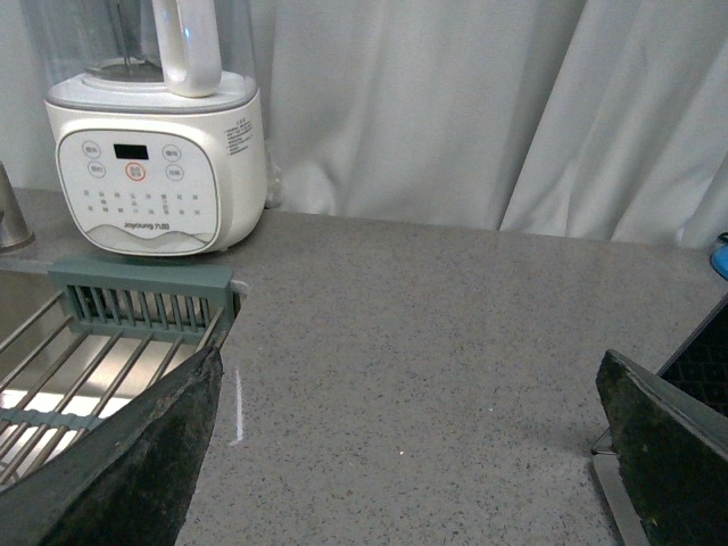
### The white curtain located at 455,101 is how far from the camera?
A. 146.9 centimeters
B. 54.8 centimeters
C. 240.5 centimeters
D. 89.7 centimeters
B

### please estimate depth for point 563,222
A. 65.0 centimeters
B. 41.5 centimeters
A

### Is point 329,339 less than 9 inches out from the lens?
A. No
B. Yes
A

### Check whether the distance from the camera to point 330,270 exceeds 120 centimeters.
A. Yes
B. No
B

